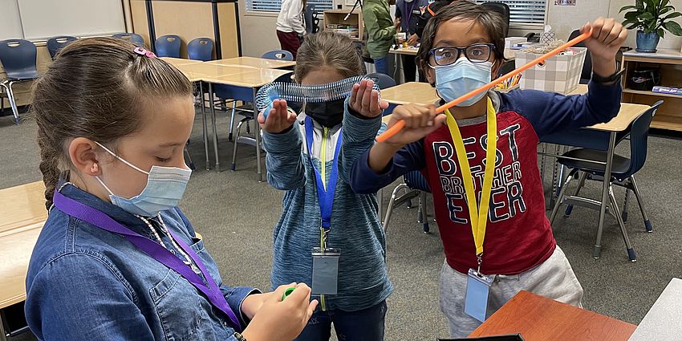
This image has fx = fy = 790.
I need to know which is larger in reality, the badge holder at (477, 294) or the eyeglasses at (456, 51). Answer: The eyeglasses
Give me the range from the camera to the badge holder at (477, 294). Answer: Around 1.49 m
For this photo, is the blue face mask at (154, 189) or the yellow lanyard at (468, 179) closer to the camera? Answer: The blue face mask
